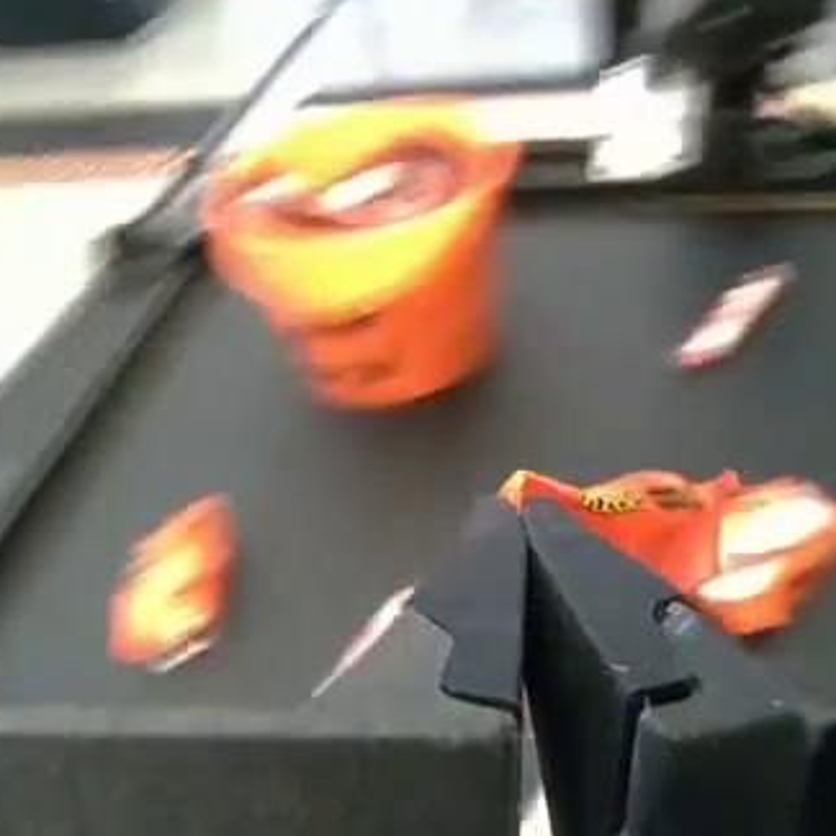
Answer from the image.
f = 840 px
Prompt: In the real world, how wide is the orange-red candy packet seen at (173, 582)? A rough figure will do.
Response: 4 cm.

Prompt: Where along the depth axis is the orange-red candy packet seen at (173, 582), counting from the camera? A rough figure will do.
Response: 37 cm.

